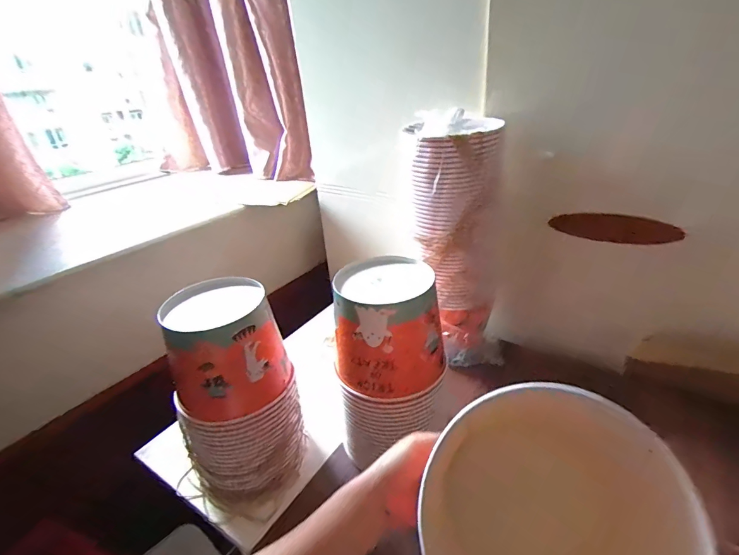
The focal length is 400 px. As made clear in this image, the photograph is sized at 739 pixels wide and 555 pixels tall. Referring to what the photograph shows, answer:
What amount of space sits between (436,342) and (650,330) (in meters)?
0.513

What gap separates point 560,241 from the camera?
32.55 inches

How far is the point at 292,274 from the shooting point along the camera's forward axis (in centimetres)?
128.0

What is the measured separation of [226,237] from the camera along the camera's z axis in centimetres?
102.0

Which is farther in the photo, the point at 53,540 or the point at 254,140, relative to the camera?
the point at 254,140

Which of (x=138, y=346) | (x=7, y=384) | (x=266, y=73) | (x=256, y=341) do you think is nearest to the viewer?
(x=256, y=341)

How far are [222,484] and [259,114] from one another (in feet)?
3.727

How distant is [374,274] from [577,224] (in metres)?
0.411

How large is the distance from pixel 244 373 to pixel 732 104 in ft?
3.019

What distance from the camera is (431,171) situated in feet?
2.036

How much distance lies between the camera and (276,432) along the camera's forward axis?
55.9cm

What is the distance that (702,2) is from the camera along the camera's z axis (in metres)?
0.676

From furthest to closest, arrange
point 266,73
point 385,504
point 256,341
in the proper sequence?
1. point 266,73
2. point 256,341
3. point 385,504

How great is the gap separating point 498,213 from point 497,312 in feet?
0.669

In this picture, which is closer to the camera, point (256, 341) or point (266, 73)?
point (256, 341)

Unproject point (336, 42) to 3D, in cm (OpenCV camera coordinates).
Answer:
(-8.7, -62.6, 105.6)

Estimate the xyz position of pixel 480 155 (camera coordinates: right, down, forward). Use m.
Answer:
(0.170, -0.187, 0.606)

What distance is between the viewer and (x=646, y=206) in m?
0.810

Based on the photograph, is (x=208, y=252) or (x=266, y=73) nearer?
(x=208, y=252)

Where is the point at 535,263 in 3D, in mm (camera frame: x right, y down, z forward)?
(350, -30, 834)

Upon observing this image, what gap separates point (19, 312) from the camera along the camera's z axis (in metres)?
0.764

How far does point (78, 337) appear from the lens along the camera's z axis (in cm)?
90.4

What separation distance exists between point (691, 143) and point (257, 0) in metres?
1.200
